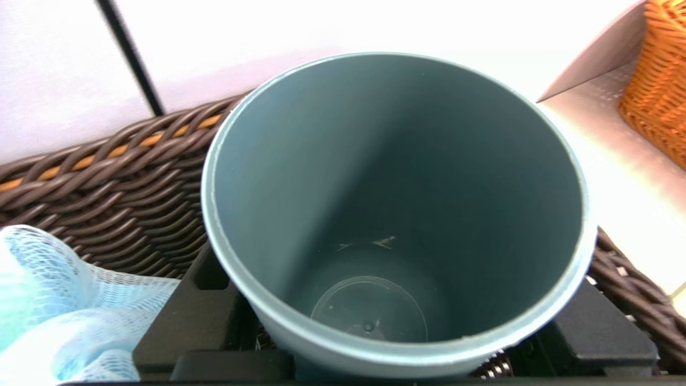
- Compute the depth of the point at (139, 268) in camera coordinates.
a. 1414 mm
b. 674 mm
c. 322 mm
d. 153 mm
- d
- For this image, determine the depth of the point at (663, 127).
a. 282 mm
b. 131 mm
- a
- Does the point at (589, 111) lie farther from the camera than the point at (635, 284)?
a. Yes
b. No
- a
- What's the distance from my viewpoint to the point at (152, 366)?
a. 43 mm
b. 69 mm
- b
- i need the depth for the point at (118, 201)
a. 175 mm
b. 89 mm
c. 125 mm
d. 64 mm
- c
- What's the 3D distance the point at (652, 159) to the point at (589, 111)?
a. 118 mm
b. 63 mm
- b
